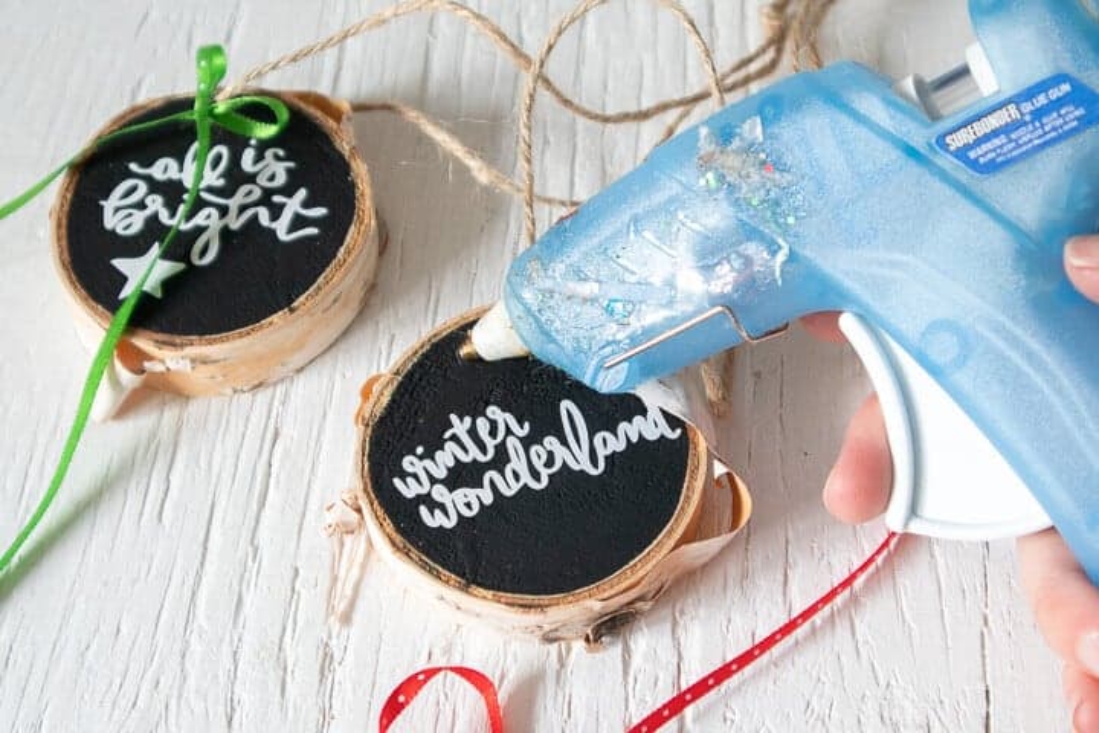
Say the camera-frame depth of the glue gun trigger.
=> 13 inches.
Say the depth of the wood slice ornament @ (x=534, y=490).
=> 14 inches.
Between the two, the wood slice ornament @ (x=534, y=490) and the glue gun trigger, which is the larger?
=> The wood slice ornament.
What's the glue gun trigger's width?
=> 1 inch.
